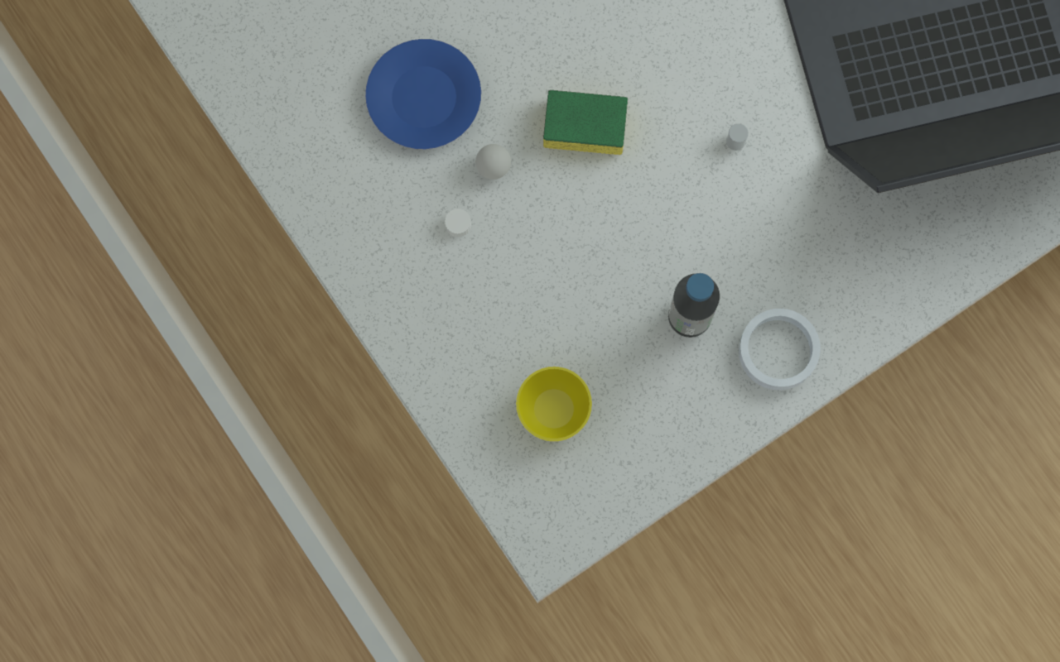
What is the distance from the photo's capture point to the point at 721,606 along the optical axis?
3102 mm

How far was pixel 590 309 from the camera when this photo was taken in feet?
7.71

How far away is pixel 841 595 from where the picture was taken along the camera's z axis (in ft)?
10.19

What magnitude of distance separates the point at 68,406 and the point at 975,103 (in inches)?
61.27

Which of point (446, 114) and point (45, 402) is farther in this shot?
point (45, 402)

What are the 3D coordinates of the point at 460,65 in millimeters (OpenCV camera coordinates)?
(-85, -323, 2402)

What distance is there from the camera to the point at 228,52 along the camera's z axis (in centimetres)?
242.0

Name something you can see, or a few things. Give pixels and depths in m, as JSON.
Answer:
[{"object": "cylinder", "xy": [737, 136], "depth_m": 2.360}, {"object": "plate", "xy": [423, 93], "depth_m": 2.404}]

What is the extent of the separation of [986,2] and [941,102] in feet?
0.46

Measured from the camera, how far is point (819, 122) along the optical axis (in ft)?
7.84

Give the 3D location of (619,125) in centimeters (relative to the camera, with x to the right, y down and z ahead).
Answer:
(10.7, -24.6, 235.9)

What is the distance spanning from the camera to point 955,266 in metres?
2.36

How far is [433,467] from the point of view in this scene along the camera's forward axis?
124.00 inches

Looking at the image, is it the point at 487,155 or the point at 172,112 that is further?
the point at 172,112

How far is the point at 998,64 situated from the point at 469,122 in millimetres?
648

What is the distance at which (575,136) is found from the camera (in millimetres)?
2357

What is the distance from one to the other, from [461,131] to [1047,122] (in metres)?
0.69

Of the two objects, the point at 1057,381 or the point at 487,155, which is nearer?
the point at 487,155
